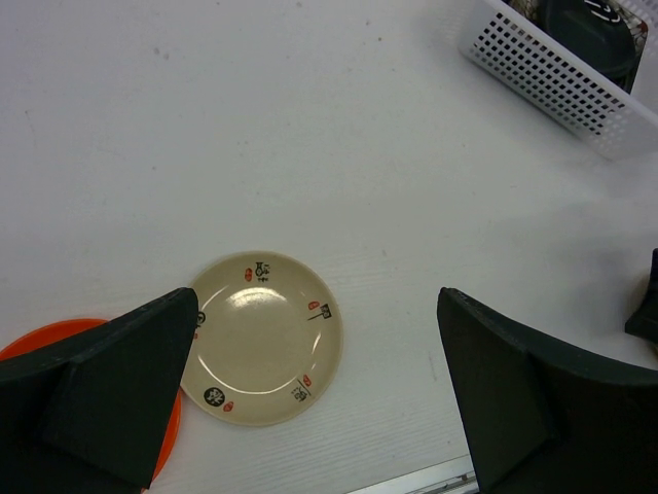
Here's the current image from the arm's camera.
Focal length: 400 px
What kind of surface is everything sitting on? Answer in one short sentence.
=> Everything is sitting on a plain, whitish-grey surface with a few small marks on it.
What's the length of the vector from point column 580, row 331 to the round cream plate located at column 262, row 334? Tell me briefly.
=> approx 362 mm
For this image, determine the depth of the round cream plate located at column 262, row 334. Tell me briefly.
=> Its depth is about 364 mm.
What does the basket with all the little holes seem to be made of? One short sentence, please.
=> It seems to be made of white plastic.
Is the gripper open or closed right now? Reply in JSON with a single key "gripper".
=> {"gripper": "open"}
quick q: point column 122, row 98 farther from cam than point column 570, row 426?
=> yes
